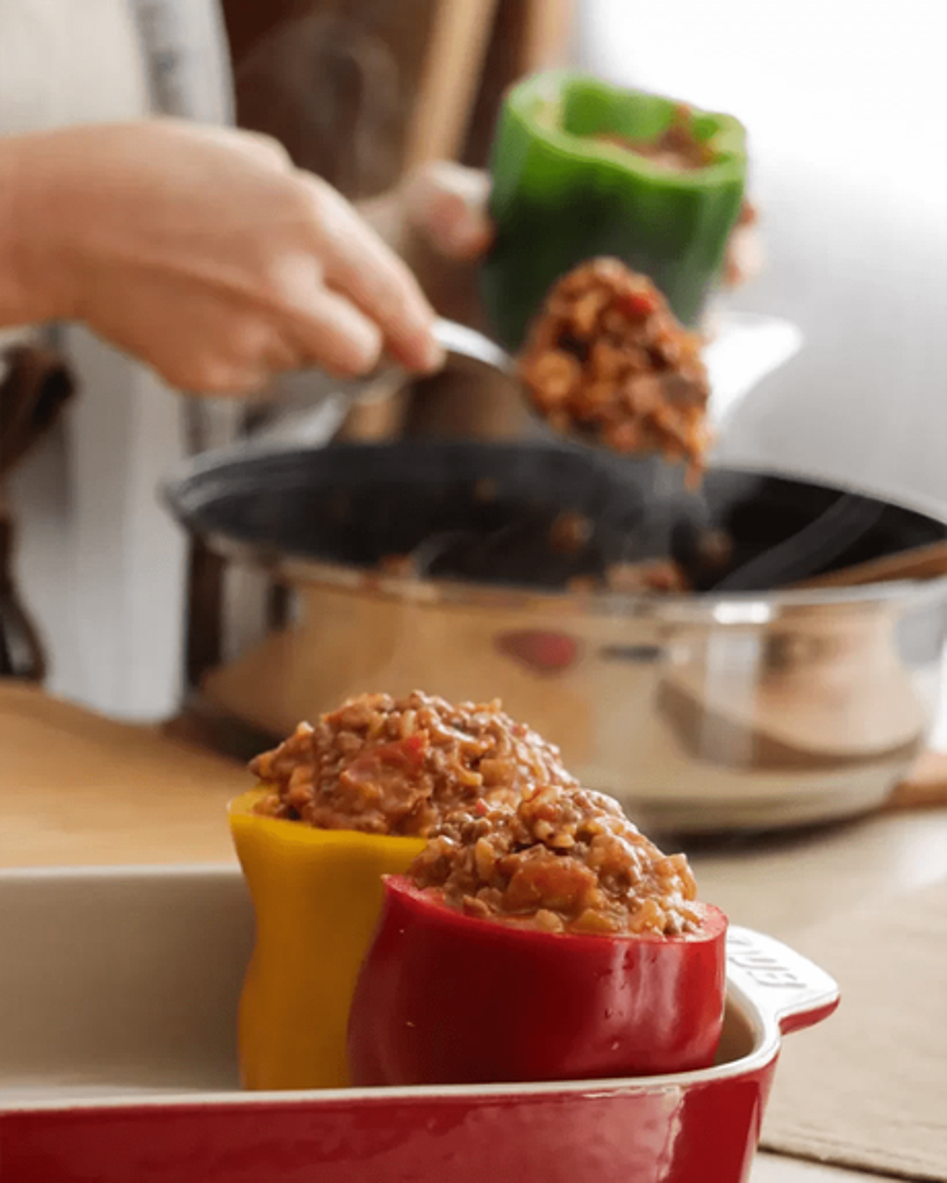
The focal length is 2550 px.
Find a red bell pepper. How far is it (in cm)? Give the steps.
Position in the image: (530, 1000)
Edges: (353, 1000), (723, 1000)
Span in the image = 723 − 353 = 370 px
Physical span ≈ 7.5 cm
Distance from the camera = focal length × physical span / span in the image = 2550 × 7.5 / 370 = 51.7 cm
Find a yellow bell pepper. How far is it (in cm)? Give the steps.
Position in the image: (305, 941)
Edges: (289, 1087), (320, 830)
Span in the image = √((320 − 289)² + (1087 − 830)²) = 259 px
Physical span ≈ 6.0 cm
Distance from the camera = focal length × physical span / span in the image = 2550 × 6.0 / 259 = 59.1 cm
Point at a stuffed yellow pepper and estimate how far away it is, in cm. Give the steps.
Position in the image: (346, 854)
Edges: (243, 1081), (437, 698)
Span in the image = √((437 − 243)² + (1081 − 698)²) = 429 px
Physical span ≈ 10.0 cm
Distance from the camera = focal length × physical span / span in the image = 2550 × 10.0 / 429 = 59.4 cm
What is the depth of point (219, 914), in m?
0.623
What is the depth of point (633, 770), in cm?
87.8
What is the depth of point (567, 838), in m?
0.530
